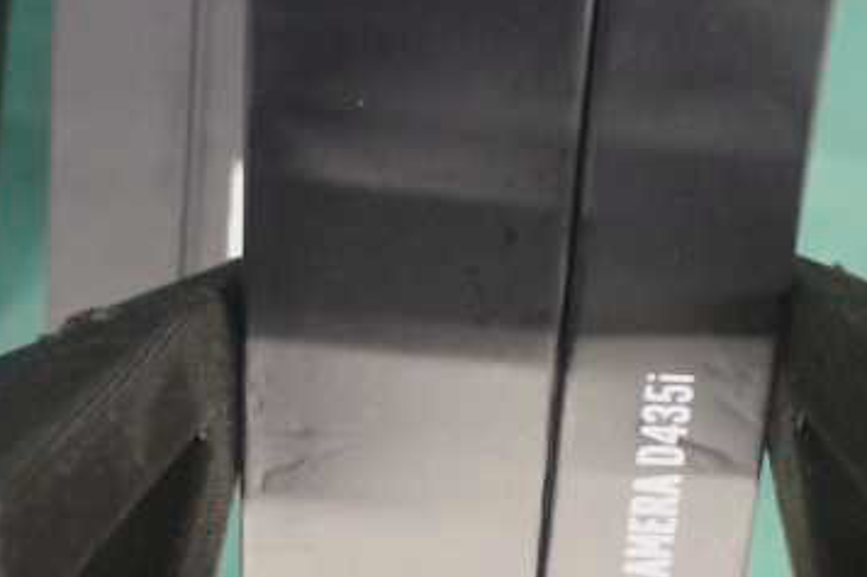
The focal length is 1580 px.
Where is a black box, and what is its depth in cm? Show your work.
Location: (544, 203)
Edges: (247, 208), (800, 213)
Span in the image = √((800 - 247)² + (213 - 208)²) = 553 px
Real span ≈ 5.0 cm
Depth = focal length × real span / span in the image = 1580 × 5.0 / 553 = 14.3 cm
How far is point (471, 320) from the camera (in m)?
0.146
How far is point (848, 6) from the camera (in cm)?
42.0
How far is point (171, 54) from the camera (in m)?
0.344
